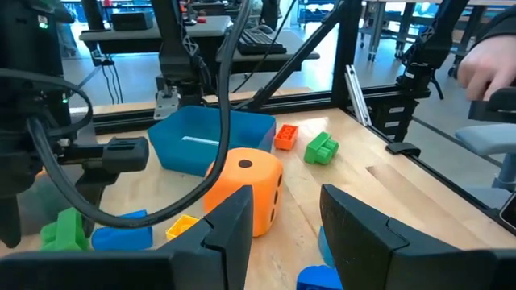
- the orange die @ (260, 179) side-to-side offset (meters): 0.011 left
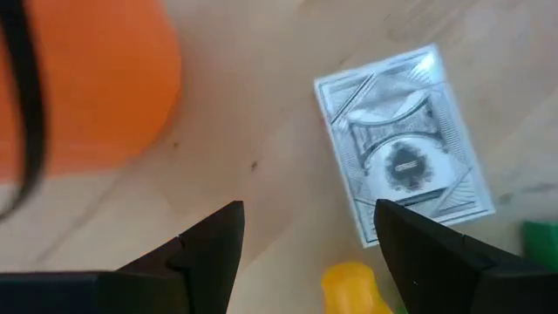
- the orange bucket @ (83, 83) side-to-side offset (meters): 0.079 left
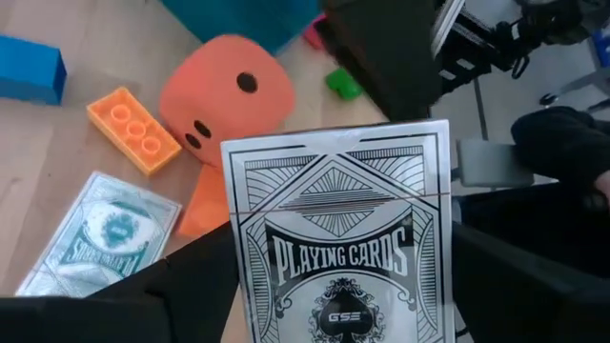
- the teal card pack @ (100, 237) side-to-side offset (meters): 0.151 left
